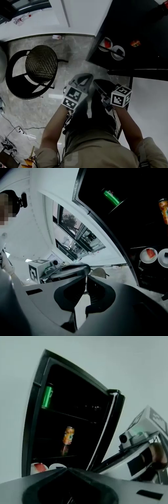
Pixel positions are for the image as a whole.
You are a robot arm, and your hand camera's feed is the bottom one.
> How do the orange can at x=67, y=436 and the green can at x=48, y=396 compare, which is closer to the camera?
The green can
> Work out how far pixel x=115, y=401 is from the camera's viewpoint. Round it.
Approximately 40cm
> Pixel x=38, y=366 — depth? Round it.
Approximately 17cm
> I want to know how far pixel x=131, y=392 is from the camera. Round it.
Approximately 70cm
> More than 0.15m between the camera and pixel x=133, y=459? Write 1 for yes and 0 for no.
0
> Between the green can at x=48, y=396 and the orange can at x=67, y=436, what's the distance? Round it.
Approximately 27cm
